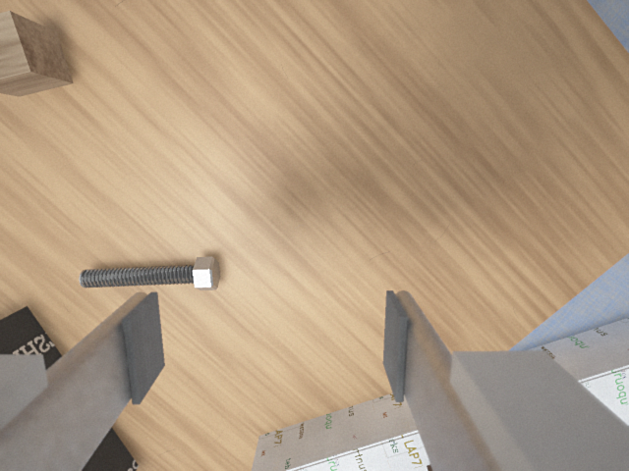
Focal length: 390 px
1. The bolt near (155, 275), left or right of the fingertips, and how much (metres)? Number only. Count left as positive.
+0.068
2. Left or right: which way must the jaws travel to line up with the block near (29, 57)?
left
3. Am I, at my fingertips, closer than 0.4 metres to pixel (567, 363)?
Yes.
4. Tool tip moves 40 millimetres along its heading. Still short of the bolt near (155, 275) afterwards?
Yes.
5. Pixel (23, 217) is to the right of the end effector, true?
No.
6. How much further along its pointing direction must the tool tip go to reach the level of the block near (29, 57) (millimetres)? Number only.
78
